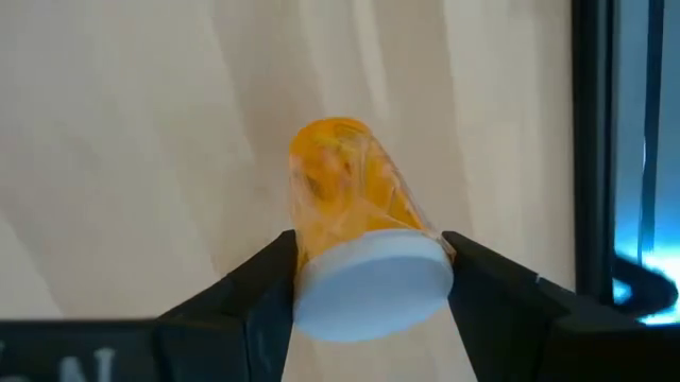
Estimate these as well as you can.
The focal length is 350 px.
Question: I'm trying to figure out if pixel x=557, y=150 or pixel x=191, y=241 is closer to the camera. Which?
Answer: Pixel x=191, y=241 sits closer.

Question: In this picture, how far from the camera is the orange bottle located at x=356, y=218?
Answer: Roughly 8.9 centimeters from the viewpoint.

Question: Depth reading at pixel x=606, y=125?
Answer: The depth is 25.2 centimeters.

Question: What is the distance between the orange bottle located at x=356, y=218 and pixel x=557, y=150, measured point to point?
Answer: About 25.1 centimeters.

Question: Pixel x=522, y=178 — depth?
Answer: It's 27.0 centimeters away.

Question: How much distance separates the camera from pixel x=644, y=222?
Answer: Maybe 29.0 centimeters.

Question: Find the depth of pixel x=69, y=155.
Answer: It's 19.1 centimeters away.

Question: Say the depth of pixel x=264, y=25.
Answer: The depth is 19.9 centimeters.

